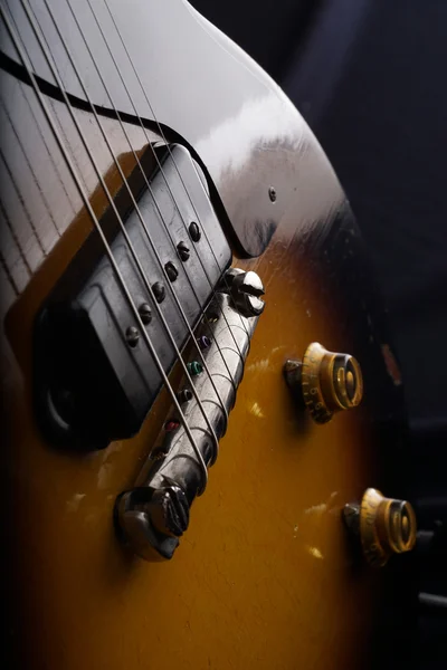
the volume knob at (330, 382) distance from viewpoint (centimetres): 41
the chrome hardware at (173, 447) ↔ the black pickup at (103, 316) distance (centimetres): 5
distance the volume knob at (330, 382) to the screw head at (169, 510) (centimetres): 12
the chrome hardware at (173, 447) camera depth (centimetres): 33
